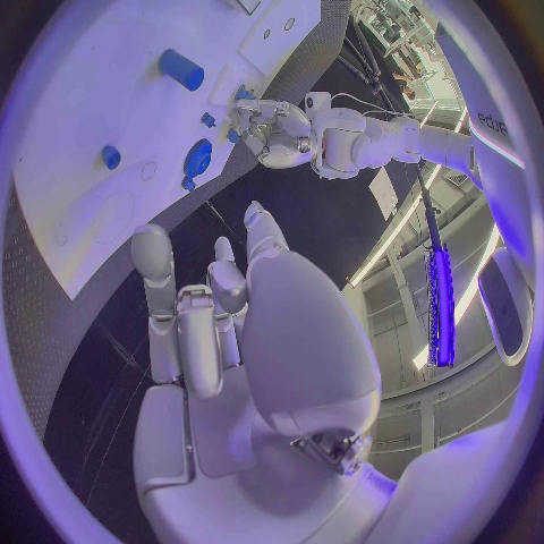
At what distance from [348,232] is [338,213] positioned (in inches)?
6.22

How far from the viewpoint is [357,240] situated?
112.3cm

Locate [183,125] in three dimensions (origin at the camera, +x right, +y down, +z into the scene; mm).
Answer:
(-108, -151, 143)

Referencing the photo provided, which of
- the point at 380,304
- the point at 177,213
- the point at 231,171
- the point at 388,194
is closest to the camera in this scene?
the point at 177,213

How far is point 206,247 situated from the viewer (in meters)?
0.942

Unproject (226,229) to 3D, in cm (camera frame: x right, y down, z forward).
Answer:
(-30.9, -25.5, 109.9)

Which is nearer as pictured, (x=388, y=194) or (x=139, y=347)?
(x=139, y=347)

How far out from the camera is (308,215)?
1079 mm

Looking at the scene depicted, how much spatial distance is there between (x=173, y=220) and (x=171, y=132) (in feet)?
0.671

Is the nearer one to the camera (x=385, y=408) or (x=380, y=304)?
(x=385, y=408)

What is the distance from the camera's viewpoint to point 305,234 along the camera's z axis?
112.3 centimetres

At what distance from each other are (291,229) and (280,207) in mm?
155

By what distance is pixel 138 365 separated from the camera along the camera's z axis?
19.45 inches

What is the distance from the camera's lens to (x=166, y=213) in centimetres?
25.3

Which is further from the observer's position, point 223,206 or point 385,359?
point 385,359

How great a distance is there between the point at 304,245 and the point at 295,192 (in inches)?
12.99

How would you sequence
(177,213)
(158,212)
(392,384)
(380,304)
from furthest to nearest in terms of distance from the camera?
1. (380,304)
2. (392,384)
3. (177,213)
4. (158,212)

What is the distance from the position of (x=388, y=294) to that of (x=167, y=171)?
3633mm

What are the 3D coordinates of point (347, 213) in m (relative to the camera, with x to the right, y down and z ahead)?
(0.619, -0.363, 1.054)

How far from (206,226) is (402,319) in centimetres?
335.0

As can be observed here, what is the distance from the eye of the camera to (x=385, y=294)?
264.4cm

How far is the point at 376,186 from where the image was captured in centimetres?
94.9

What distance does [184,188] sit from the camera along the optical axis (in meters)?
0.239
